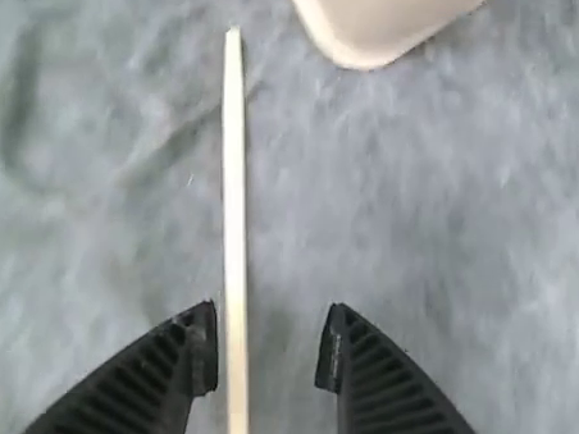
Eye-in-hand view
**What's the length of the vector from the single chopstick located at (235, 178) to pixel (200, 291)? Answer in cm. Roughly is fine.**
Roughly 4 centimeters.

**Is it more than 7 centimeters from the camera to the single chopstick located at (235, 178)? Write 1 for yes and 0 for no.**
1

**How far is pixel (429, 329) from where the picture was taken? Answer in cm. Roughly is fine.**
19 centimeters from the camera.

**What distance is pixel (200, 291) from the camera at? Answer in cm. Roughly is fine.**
About 17 centimeters from the camera.

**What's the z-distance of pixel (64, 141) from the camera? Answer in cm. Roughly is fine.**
The camera is 16 centimeters from pixel (64, 141).

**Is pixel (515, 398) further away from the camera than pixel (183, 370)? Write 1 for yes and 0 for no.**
1

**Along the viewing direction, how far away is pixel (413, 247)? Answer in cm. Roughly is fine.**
I'd say 19 centimeters.

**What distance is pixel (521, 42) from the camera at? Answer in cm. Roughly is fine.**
It's about 21 centimeters away.

